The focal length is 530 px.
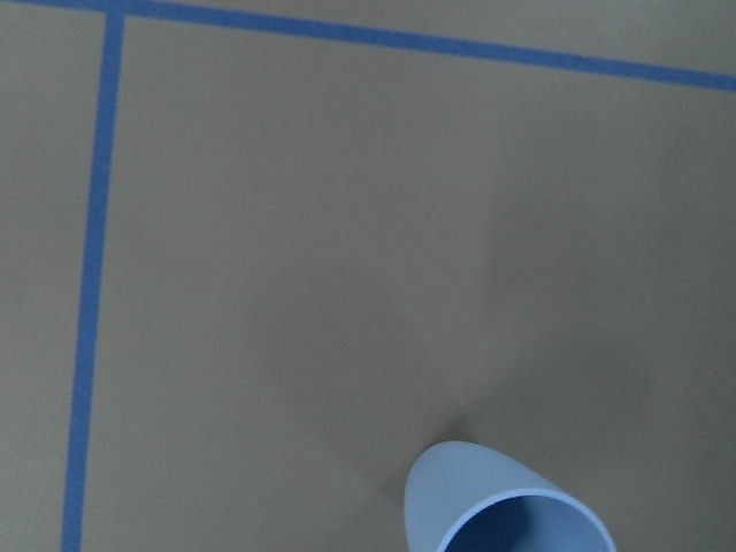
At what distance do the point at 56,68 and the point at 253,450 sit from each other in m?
0.231

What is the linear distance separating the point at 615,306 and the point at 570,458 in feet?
0.311

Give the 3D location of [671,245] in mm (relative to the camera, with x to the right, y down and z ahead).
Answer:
(185, -21, 327)

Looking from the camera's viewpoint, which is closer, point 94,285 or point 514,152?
point 94,285

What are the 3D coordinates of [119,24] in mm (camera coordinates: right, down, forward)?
(-134, -137, 287)

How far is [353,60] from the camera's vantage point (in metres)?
0.303

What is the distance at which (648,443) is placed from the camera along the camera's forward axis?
1.067 feet

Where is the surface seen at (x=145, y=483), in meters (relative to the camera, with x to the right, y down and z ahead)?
(-0.121, 0.110, 0.289)

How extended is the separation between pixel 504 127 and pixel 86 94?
0.232 m

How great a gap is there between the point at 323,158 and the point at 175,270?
0.102 meters

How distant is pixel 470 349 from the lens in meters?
0.311

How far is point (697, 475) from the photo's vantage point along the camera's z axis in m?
0.330

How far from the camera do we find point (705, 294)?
1.084 feet

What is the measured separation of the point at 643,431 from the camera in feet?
1.066

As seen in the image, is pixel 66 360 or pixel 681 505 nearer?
pixel 66 360

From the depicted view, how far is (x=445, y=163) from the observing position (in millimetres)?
310

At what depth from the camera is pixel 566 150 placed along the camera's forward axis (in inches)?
12.56

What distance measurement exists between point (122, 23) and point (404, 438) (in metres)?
0.276

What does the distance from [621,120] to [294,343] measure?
0.775 ft

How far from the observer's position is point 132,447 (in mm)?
288

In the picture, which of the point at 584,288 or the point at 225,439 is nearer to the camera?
the point at 225,439
